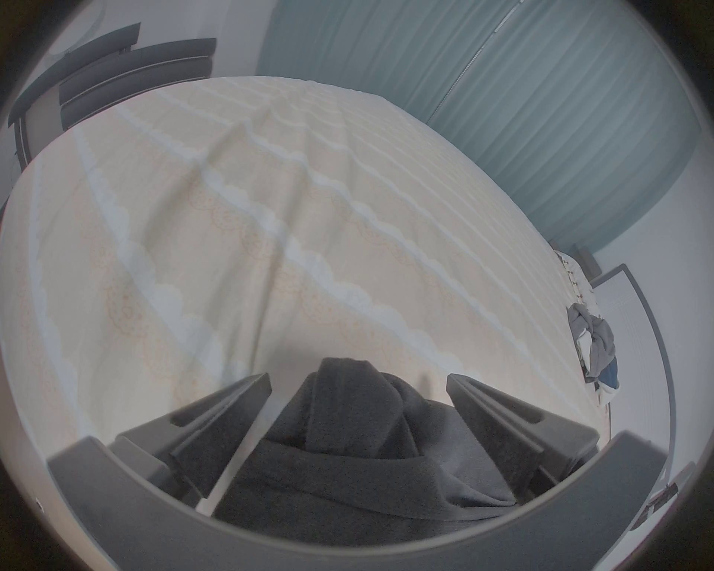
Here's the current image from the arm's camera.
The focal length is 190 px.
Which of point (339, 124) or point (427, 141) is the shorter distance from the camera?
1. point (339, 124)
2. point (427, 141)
1
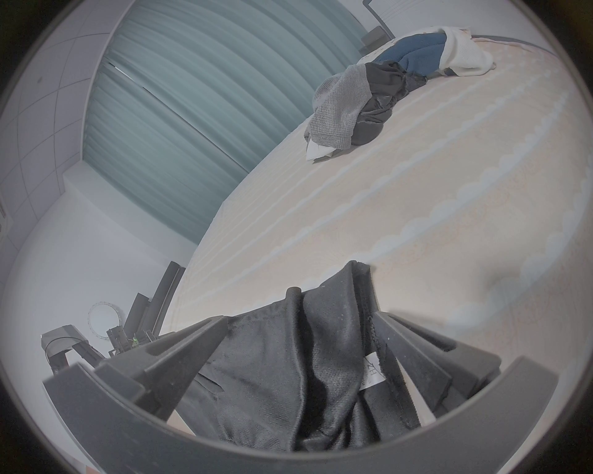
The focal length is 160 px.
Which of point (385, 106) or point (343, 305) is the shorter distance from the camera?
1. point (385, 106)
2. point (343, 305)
2
